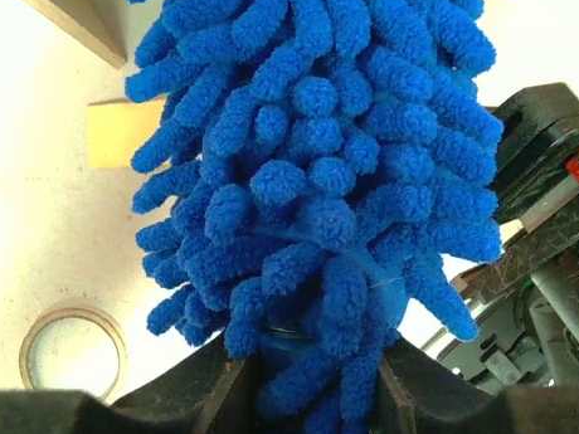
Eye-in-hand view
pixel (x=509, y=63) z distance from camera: 38.9 cm
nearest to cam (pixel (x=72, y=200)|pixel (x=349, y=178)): pixel (x=349, y=178)
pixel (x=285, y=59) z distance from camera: 10.2 cm
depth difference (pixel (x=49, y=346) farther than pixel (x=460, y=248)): 31.2 cm
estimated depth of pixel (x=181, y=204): 11.8 cm
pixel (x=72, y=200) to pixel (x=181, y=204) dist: 34.1 cm
